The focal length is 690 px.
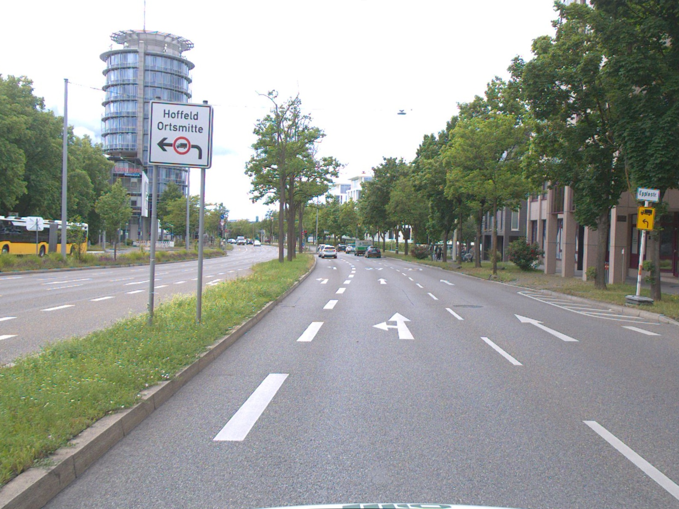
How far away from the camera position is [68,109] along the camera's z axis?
140 feet

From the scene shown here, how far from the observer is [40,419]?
532 cm

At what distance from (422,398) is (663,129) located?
618 inches

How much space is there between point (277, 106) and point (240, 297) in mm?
29342

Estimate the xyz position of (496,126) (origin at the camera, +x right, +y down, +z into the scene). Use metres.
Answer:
(8.55, -6.66, 37.03)

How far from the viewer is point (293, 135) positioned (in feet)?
147

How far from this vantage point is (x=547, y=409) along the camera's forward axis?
6627 millimetres

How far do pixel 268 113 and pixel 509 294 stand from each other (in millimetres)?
25279

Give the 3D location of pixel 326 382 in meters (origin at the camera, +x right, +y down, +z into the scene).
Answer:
(-0.15, 1.43, 8.00)

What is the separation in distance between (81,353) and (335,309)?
9.59 meters

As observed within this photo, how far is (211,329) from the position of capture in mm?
10965

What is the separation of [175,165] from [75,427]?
6.94 meters

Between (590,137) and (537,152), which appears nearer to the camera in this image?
(590,137)

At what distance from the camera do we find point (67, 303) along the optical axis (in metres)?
18.3

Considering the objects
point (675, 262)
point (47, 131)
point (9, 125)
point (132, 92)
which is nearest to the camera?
point (132, 92)

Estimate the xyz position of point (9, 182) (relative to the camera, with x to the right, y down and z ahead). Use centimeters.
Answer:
(-2693, -559, 5673)

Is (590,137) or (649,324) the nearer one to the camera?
(649,324)

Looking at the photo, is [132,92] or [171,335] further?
[132,92]

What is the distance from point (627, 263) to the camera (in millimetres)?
30285

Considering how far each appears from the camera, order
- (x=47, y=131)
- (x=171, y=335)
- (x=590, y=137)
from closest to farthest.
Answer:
(x=171, y=335), (x=590, y=137), (x=47, y=131)

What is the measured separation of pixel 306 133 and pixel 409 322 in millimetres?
31384

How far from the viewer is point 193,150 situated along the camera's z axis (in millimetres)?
13553

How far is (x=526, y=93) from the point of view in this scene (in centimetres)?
2232
